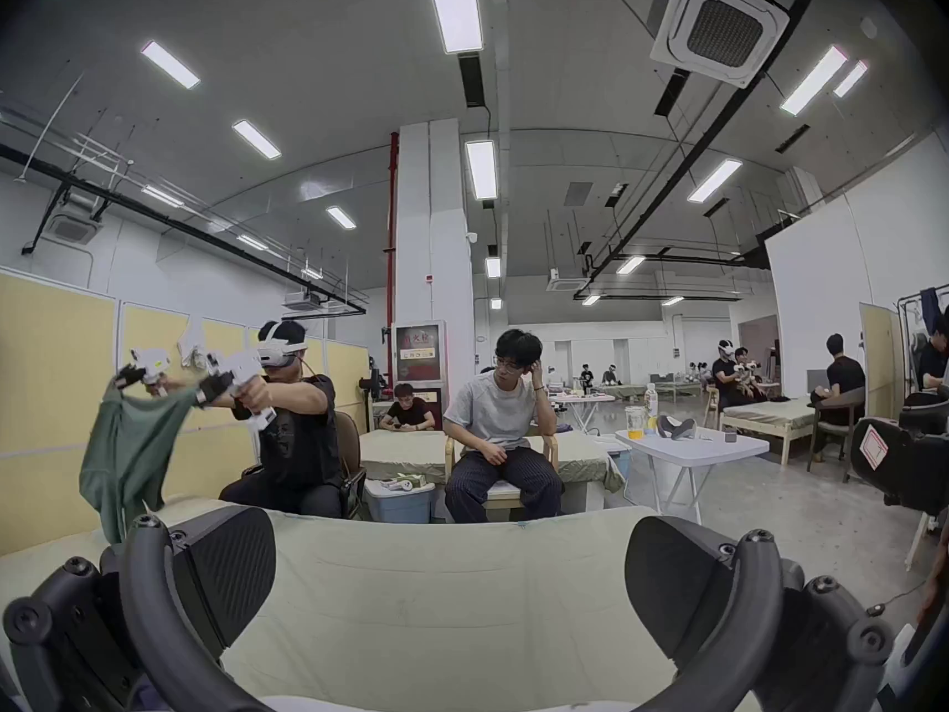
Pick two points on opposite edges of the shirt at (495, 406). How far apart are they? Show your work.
True size ≈ 40.0 cm
Edge pixels: (459, 390), (530, 422)
Size in the image = √((530 − 459)² + (422 − 390)²) = 78 px
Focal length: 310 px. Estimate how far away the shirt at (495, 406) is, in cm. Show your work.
Depth = focal length × true size ÷ size in the image = 310 × 40.0 ÷ 78 = 159.0 cm
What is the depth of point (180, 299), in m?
6.414
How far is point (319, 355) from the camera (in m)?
2.835
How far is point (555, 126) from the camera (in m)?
4.366
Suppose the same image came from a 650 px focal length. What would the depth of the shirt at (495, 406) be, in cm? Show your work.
Depth = focal length × true size ÷ size in the image = 650 × 40.0 ÷ 78 = 333.3 cm
